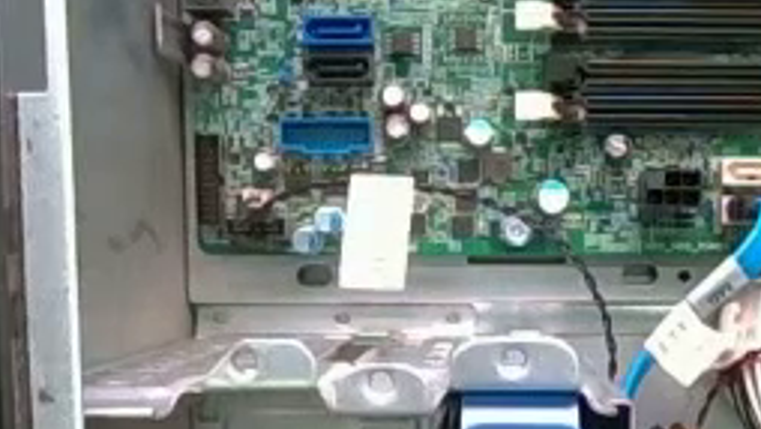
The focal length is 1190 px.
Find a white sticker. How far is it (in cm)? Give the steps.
Location: (376, 247)
Endpoints: (371, 290), (381, 174)
Size in pixels = sqrt((381 - 371)^2 + (290 - 174)^2) = 116 px
True size: about 2.4 cm
Depth = focal length * true size / size in pixels = 1190 * 2.4 / 116 = 24.6 cm
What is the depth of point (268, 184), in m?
0.294
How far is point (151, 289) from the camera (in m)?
0.273
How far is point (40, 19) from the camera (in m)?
0.144
